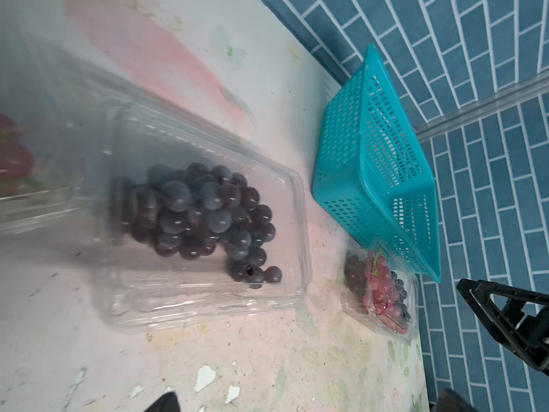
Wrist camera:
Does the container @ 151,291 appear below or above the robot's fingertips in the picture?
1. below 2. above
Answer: 2
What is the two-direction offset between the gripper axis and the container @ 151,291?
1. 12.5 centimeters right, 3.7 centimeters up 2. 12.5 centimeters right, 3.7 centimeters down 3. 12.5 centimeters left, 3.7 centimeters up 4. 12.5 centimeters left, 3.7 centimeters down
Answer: 4
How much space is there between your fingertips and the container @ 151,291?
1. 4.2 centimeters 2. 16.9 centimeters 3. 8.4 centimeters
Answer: 2
